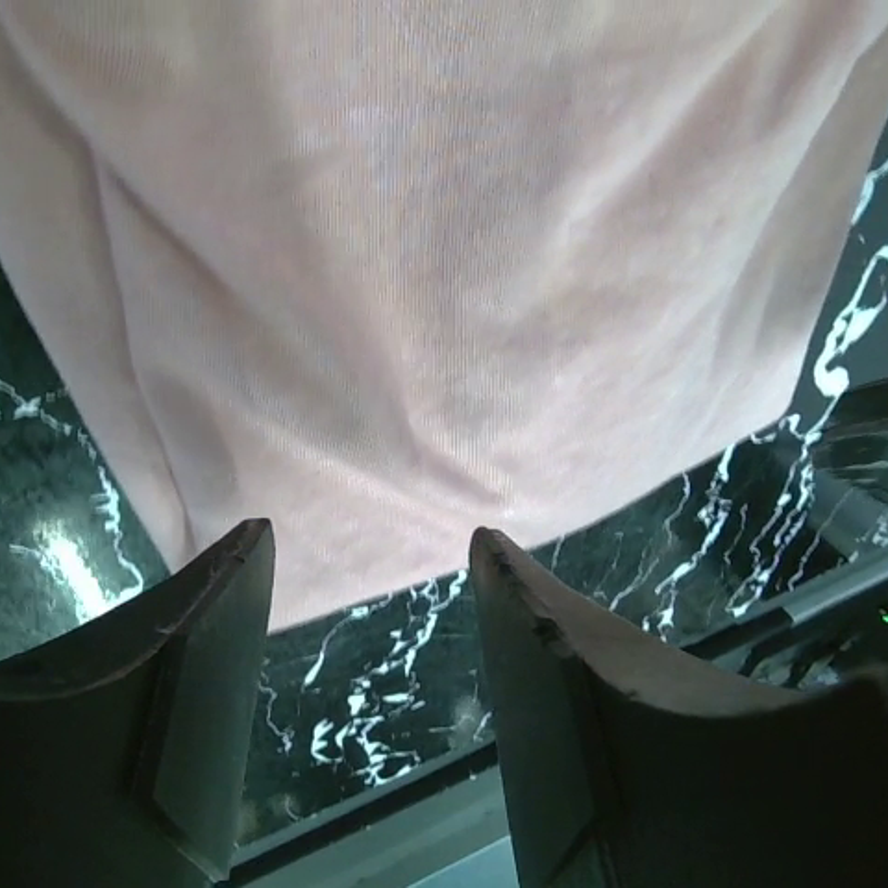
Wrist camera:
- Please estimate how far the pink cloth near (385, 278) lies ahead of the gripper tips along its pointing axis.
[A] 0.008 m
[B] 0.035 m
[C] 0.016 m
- [B] 0.035 m
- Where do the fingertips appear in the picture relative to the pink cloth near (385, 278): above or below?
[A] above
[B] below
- [B] below
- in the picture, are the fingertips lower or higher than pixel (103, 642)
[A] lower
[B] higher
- [B] higher
